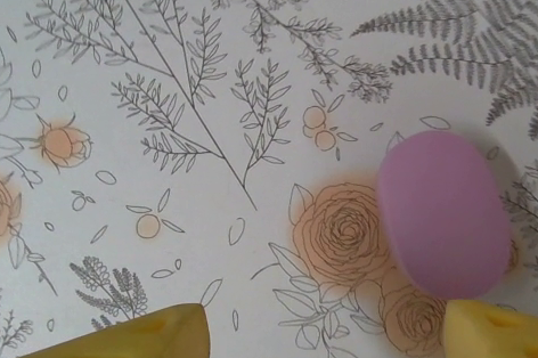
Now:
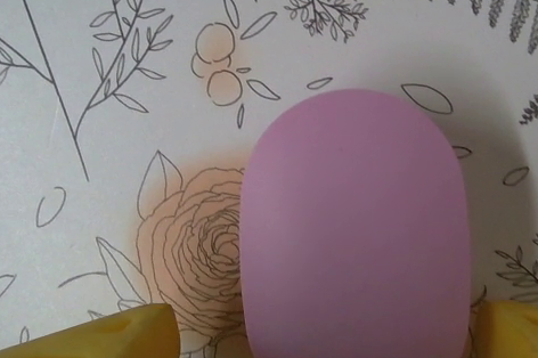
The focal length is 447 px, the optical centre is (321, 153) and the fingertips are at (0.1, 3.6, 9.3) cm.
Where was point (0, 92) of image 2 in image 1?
[193, 170]
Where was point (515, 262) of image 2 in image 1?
[506, 200]
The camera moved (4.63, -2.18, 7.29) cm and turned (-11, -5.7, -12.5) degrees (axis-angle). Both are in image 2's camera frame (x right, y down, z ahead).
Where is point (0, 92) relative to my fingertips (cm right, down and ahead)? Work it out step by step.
Same point in image 1: (193, 170)
Lens distortion: small
Without the rotation = (193, 170) rotated by (11, 5.7, 12.5) degrees = (247, 62)
Shift in x = 247 - 0 = 247 px
Pixels from centre = 247 - 321 = -74 px
Depth = (focal length * move right - pixels from centre * move ahead) / shift = (447 * 4.63 - (-74) * 7.29) / 247 = (2069.61 - (-539.46)) / 247 = 2609.07 / 247 = 10.6 cm
Right of the camera = (x - centre x) * depth / focal length = (0 - 321) * 10.6 / 447 = -7.6 cm
Down from the camera = (y - centre y) * depth / focal length = (92 - 153) * 10.6 / 447 = -1.4 cm
Offset = (right, down, depth) - fingertips = (-7.6, -1.4, 10.6) - (0.1, 3.6, 9.3) = (-7.7, -5.0, 1.3) cm
Between the fingers? no
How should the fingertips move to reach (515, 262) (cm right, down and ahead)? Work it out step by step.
Same point in image 1: (506, 200)
Lens distortion: small
Without the rotation = (506, 200) rotated by (11, 5.7, 12.5) degrees = (552, 160)
Shift in y = 160 - 262 = -102 px
Pixels from centre = 160 - 153 = 7 px
Depth = (focal length * move down - pixels from centre * move ahead) / shift = (447 * (-2.18) - 7 * 7.29) / (-102) = (-974.46 - 51.03) / (-102) = -1025.49 / (-102) = 10.1 cm
Right of the camera = (x - centre x) * depth / focal length = (515 - 321) * 10.1 / 447 = 4.4 cm
Down from the camera = (y - centre y) * depth / focal length = (262 - 153) * 10.1 / 447 = 2.5 cm
Offset = (right, down, depth) - fingertips = (4.4, 2.5, 10.1) - (0.1, 3.6, 9.3) = (4.3, -1.1, 0.8) cm
Between the fingers? maybe
